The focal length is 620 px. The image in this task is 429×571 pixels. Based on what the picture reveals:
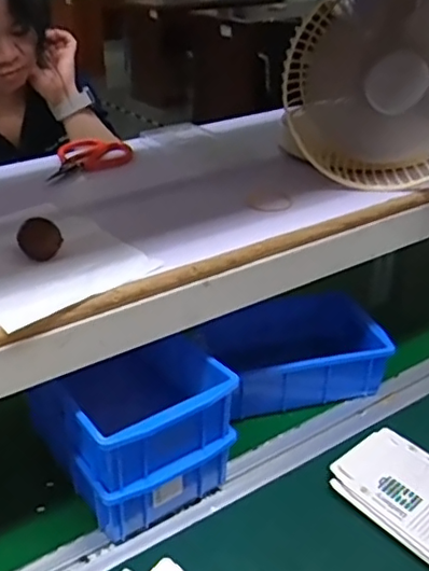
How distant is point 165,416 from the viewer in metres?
0.49

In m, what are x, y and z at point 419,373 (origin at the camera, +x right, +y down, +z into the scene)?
(0.236, 0.102, 0.738)

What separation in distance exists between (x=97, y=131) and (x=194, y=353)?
61.6cm

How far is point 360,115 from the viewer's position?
0.60m

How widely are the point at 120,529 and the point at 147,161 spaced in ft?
1.24

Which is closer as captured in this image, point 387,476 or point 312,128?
point 387,476

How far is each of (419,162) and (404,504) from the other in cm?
32.4

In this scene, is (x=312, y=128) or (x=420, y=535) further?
(x=312, y=128)

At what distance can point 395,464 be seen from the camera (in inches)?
22.84

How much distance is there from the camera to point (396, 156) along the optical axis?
2.055ft

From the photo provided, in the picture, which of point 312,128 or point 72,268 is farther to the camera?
point 312,128

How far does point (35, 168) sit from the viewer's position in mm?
646

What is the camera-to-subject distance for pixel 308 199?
0.58 metres

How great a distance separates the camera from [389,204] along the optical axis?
0.59m

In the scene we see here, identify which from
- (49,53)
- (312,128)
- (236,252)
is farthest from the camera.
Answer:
(49,53)

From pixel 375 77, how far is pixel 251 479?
0.40 metres

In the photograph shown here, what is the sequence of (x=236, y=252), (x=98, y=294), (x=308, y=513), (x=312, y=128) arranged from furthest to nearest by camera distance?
1. (x=312, y=128)
2. (x=308, y=513)
3. (x=236, y=252)
4. (x=98, y=294)

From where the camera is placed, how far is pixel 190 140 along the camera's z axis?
2.304ft

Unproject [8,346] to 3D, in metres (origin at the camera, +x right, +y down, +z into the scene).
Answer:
(-0.135, 0.040, 0.397)

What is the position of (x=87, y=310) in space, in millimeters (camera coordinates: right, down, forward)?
(-89, 18, 431)

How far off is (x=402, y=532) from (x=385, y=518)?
1.7 cm

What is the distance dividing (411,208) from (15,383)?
1.292 feet

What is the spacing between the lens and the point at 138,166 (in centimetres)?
67.2
